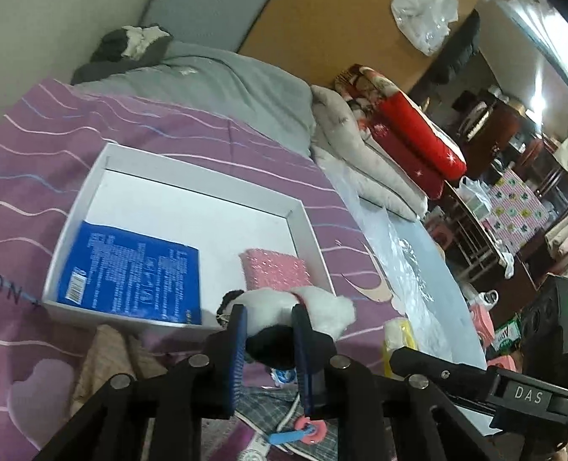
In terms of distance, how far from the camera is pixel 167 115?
330mm

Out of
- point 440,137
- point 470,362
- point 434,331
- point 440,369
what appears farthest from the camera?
point 440,137

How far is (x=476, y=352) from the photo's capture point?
2.223 ft

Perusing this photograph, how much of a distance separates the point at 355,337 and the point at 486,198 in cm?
232.1

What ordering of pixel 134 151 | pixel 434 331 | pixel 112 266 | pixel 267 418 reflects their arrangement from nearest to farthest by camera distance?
pixel 267 418 < pixel 112 266 < pixel 134 151 < pixel 434 331

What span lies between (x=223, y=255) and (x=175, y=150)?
158 millimetres

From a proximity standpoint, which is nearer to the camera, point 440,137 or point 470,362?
point 470,362

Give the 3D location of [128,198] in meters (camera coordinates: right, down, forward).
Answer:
(-0.166, -0.037, 0.242)

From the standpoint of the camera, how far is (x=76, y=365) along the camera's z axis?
115 mm

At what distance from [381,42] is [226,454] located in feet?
4.32

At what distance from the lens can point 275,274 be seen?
26.8cm

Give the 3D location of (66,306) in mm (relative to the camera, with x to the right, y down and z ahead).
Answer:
(-138, 47, 117)

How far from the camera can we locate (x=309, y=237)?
326 mm

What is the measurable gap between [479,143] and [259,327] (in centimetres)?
344.0

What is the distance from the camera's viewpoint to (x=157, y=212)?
0.25 m

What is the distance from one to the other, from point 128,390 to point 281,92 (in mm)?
868

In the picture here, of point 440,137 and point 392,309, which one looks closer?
point 392,309

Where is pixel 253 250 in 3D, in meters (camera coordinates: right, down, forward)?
(-0.033, 0.022, 0.276)

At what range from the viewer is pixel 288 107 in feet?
2.47

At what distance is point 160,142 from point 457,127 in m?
3.69

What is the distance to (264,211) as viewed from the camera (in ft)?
1.18

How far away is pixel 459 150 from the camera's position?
0.82 metres

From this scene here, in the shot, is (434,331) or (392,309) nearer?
(392,309)
